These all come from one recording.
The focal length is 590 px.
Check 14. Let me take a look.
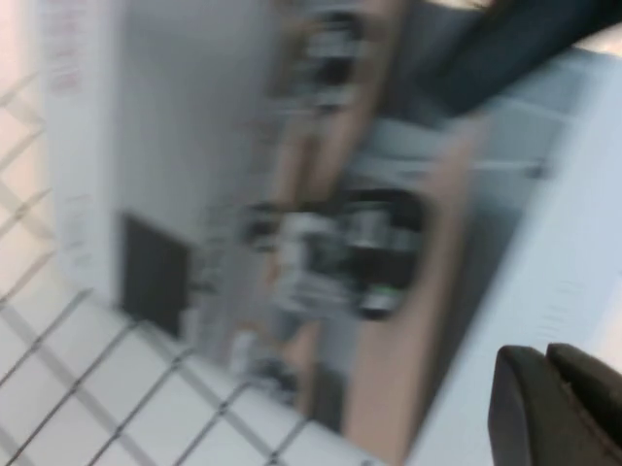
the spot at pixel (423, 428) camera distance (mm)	314
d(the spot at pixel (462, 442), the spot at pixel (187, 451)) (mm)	155
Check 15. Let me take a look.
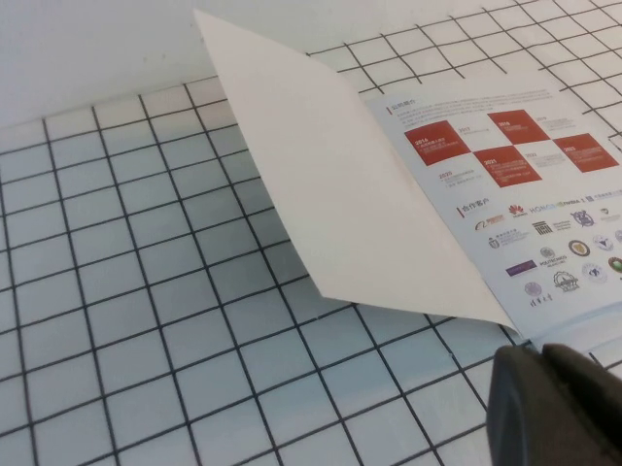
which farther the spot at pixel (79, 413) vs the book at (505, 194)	book at (505, 194)
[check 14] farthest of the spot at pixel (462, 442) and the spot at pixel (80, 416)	spot at pixel (80, 416)
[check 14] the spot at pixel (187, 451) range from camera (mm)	343
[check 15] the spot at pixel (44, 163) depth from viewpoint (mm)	563
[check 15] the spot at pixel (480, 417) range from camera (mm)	409
